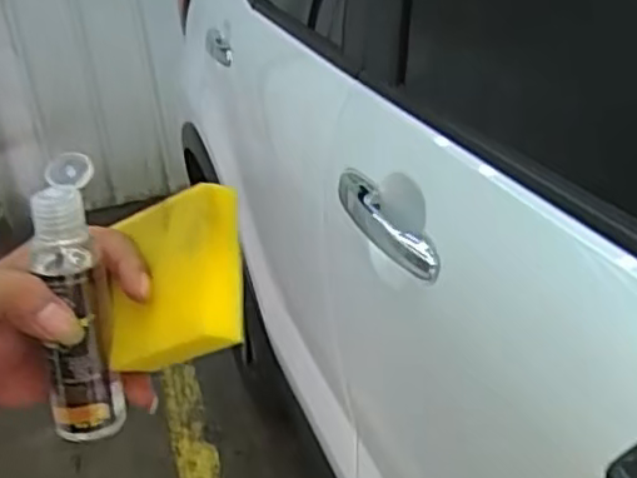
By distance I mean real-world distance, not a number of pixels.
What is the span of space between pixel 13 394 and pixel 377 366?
43.76 inches

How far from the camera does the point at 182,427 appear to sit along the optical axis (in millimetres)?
2155

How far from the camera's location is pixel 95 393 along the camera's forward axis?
41.0 centimetres

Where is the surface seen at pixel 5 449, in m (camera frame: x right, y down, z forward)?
(-0.746, 0.503, 1.938)

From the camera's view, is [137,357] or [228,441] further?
[228,441]

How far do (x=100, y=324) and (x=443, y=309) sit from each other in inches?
39.64

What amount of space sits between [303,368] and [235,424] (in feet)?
1.400

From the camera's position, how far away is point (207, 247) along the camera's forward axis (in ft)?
1.245

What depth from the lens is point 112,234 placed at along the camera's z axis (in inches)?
16.05

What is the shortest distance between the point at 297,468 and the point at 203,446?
30.3cm

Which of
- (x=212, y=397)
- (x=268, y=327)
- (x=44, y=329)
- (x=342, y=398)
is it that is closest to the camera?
(x=44, y=329)

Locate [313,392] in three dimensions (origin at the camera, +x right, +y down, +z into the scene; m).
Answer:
(-0.010, 0.310, 1.632)

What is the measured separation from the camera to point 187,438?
2.109m

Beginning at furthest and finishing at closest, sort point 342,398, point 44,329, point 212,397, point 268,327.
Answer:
point 212,397 > point 268,327 > point 342,398 > point 44,329

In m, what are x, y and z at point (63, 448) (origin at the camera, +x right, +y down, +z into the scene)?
(-0.623, 0.512, 1.980)

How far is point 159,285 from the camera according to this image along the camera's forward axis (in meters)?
0.390

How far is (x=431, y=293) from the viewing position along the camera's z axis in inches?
54.85

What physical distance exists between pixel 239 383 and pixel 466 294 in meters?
0.915

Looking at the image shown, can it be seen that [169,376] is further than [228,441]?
Yes

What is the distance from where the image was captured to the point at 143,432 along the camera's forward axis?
2.041m

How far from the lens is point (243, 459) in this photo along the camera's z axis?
6.510 feet

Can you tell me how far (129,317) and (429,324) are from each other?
3.434 ft

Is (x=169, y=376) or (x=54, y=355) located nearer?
(x=54, y=355)
